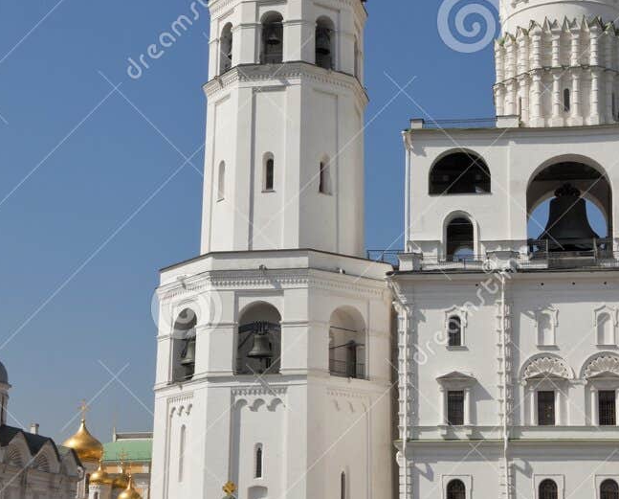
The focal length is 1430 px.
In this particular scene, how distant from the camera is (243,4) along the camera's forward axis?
47658 mm

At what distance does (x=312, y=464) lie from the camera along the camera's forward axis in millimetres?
43457

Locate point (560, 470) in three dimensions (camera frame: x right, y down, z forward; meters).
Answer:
(7.20, 6.34, 41.16)

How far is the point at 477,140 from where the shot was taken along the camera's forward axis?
44.4 metres

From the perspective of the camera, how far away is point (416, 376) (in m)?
42.5

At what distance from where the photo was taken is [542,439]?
4131cm

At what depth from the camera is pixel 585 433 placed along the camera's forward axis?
4122 centimetres

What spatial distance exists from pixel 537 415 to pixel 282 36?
15.2 metres

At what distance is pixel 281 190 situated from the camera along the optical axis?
46103 millimetres

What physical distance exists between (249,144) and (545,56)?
10.5 meters

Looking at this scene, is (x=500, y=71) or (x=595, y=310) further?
(x=500, y=71)

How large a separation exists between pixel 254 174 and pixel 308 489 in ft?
33.6

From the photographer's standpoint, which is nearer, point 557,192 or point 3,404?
point 557,192

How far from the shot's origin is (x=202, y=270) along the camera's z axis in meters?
45.4

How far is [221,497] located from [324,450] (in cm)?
343

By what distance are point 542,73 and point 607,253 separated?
7.12m

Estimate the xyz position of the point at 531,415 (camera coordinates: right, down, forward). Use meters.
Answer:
(6.49, 4.83, 41.82)

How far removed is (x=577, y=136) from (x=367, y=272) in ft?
26.2

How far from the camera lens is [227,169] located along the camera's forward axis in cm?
4679

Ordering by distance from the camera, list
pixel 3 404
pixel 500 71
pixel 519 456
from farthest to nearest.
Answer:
pixel 3 404, pixel 500 71, pixel 519 456

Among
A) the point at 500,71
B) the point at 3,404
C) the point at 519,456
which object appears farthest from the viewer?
the point at 3,404

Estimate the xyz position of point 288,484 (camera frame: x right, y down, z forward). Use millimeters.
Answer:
(-627, 7037, 43241)
